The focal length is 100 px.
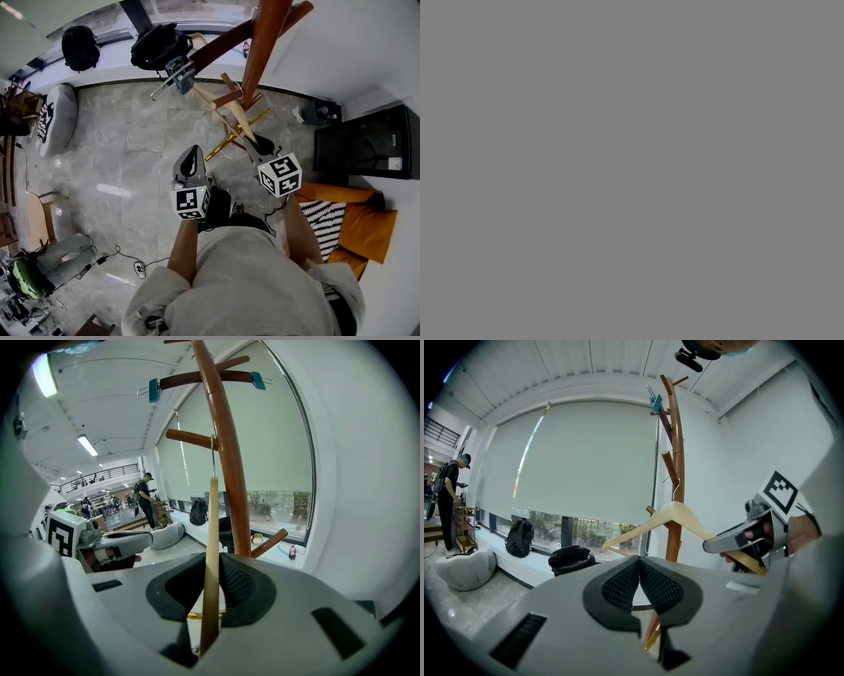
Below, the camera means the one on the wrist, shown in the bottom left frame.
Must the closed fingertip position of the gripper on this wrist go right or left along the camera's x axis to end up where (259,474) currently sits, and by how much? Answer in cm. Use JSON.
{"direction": "right", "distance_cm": 42.1}

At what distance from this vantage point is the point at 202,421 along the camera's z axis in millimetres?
1063

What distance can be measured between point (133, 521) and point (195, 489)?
117.35 inches

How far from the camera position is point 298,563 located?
640mm

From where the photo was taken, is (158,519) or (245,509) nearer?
(245,509)

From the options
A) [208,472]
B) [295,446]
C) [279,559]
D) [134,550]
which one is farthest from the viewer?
[208,472]

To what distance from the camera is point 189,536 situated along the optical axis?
2.035 m

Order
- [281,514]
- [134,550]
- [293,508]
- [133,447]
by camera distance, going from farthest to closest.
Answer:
[133,447] > [281,514] > [293,508] > [134,550]

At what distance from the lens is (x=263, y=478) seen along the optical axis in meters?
0.789

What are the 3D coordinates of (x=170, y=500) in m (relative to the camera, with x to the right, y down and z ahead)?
(-1.380, -0.173, 3.083)

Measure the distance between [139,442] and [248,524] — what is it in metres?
4.261

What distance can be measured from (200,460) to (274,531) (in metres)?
1.327

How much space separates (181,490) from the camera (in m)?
2.077

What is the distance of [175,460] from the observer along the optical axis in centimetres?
190.7

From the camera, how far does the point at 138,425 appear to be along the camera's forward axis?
1.788 m

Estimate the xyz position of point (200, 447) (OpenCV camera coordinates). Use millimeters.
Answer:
(-178, -816, 1259)

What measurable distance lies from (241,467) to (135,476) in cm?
660.3

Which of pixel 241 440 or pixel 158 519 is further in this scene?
pixel 158 519

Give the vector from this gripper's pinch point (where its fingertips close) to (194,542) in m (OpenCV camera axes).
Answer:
(-0.344, 0.665, 1.742)

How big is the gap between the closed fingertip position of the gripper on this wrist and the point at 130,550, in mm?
138

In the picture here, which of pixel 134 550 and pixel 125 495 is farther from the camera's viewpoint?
pixel 125 495

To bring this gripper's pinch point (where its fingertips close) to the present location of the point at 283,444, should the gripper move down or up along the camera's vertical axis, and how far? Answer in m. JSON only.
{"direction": "up", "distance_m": 0.512}

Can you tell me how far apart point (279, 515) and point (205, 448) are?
3.972 feet

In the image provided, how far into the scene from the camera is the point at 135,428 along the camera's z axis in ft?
6.140

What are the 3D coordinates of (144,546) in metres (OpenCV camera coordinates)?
(-0.128, 0.077, 0.158)

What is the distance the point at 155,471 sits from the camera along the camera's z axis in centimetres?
286.9

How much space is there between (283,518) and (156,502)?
3.056m
